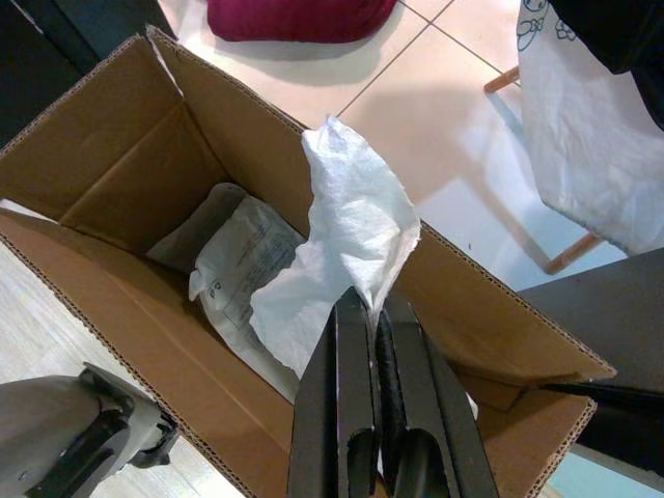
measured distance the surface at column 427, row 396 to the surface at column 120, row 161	16.1 inches
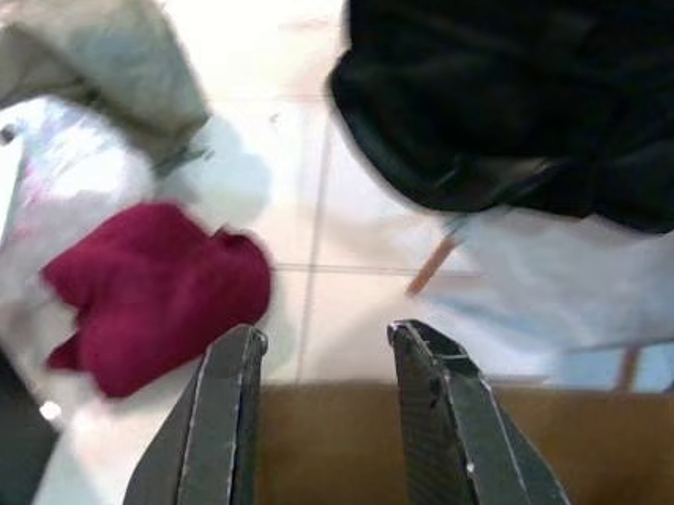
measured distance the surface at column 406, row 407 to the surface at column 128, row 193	38.1 inches
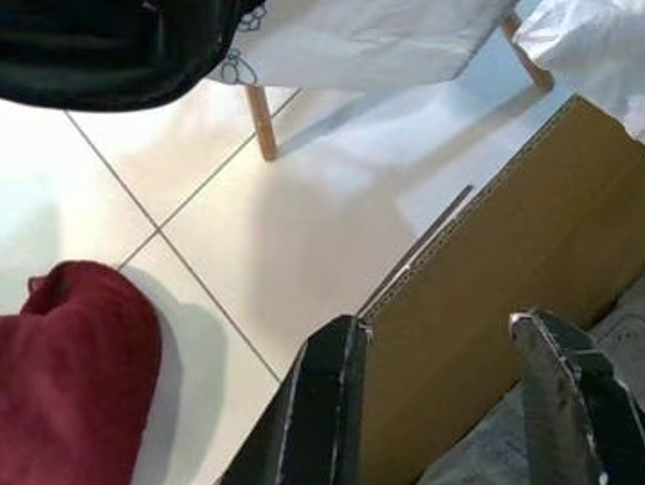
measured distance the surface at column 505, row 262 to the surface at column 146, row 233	26.9 inches
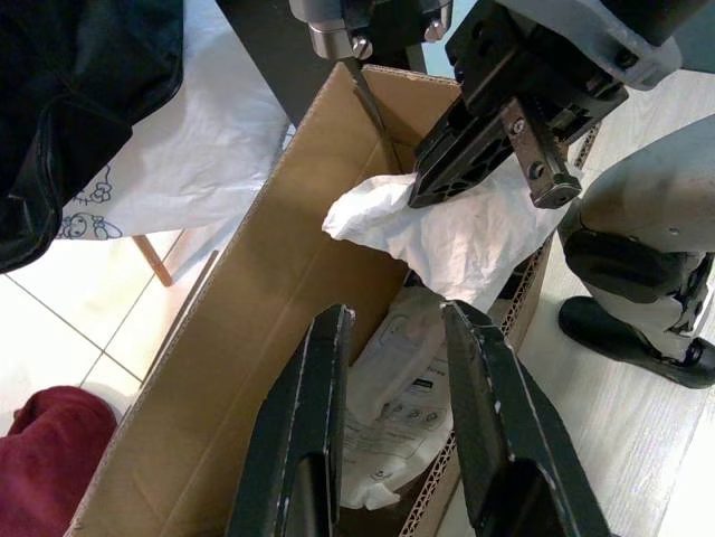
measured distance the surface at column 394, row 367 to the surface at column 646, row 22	17.2 inches
